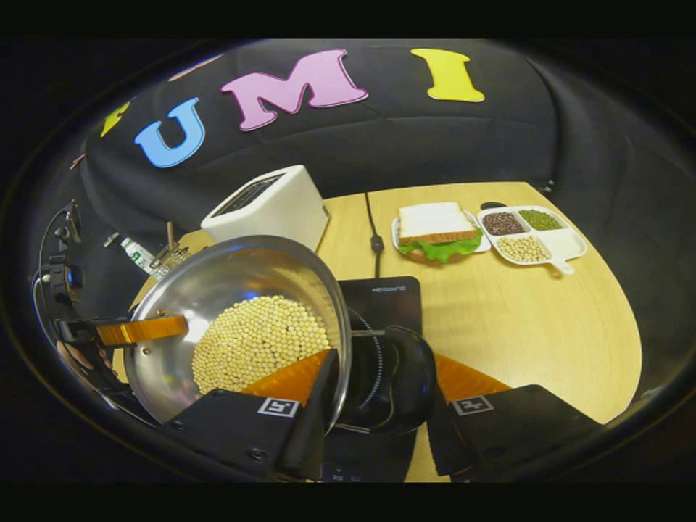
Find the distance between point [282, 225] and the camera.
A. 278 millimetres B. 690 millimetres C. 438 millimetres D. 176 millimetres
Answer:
A. 278 millimetres
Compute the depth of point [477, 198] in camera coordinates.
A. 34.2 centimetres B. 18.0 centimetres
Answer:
A. 34.2 centimetres
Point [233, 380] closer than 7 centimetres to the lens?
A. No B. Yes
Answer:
A. No
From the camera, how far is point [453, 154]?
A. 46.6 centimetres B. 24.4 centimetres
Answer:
A. 46.6 centimetres
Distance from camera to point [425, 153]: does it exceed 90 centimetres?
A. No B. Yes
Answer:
A. No
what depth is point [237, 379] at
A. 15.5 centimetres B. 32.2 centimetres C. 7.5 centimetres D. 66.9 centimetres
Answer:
A. 15.5 centimetres
